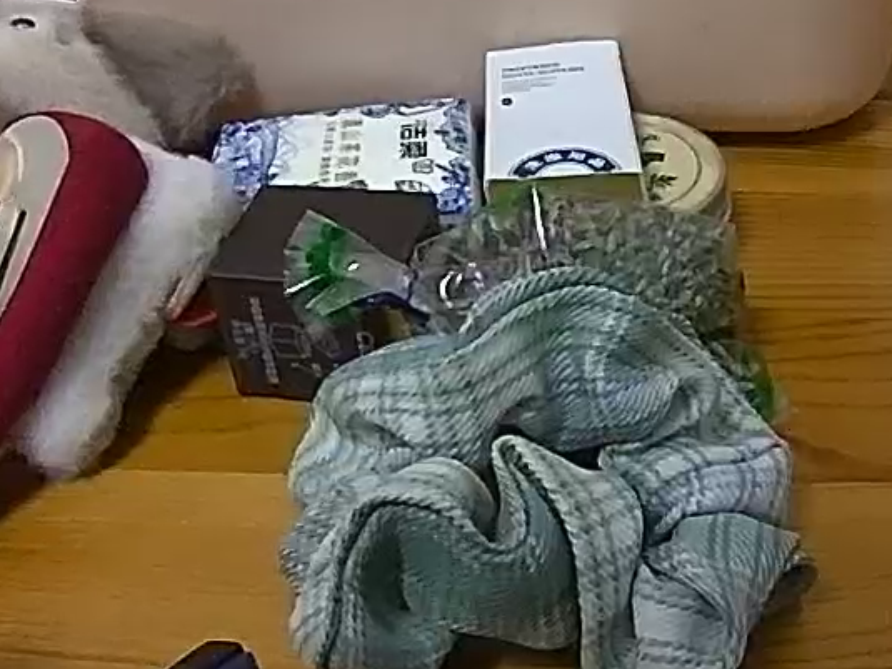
<question>How wide does the hand have to open to take the green plaid cloth in centimeters? Leave out the unit.</question>
<answer>8.7</answer>
<question>Between the green plaid cloth and the dark box @ (255, 349), which is further from where the shot was taken?</question>
<answer>dark box</answer>
<question>Compute the norm of the vector from the dark box @ (255, 349) to the blue-and-white patterned box @ (365, 145). (Unit: centimeters) Leave out the unit.</question>
<answer>6.3</answer>
